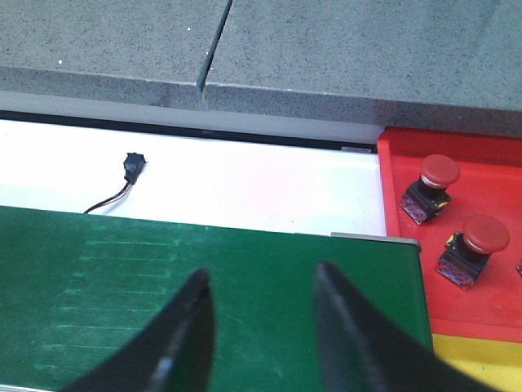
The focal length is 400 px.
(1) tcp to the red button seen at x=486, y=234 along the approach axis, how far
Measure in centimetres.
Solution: 21.7 cm
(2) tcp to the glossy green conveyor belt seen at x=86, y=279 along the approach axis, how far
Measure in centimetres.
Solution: 18.4 cm
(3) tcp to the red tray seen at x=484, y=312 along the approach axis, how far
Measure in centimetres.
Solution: 22.3 cm
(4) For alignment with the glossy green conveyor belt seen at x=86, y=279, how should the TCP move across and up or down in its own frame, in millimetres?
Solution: left by 145 mm; down by 116 mm
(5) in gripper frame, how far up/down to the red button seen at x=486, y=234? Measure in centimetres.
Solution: down by 9.1 cm
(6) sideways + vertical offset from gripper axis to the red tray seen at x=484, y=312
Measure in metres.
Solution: right by 0.211 m; down by 0.176 m
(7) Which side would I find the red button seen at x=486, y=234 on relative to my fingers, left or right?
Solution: right
